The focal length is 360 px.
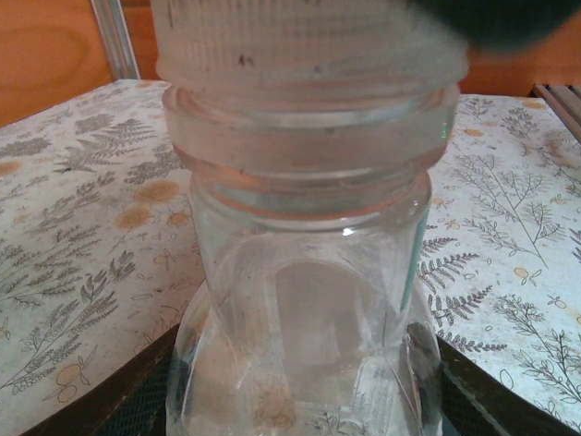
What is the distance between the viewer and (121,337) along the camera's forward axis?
19.7 centimetres

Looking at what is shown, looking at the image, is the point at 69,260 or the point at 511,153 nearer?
the point at 69,260

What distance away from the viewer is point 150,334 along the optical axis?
198 mm

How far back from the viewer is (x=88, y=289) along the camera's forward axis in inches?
8.98

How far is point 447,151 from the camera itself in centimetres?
36.9

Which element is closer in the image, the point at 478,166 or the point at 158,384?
the point at 158,384

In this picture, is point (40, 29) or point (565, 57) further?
point (40, 29)

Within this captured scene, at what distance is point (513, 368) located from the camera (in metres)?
0.173

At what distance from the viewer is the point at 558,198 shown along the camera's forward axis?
11.48 inches

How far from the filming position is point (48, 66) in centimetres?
58.9

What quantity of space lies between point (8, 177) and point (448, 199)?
1.388 ft

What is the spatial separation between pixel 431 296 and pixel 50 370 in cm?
21.1

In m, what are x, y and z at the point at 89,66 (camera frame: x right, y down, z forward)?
(-0.374, -0.282, 0.663)

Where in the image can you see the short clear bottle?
(308, 274)

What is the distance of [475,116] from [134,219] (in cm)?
41.0

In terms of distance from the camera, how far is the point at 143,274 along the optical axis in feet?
0.779

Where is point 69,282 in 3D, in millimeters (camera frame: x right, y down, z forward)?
(-145, 42, 234)

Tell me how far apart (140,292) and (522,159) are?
0.360 meters
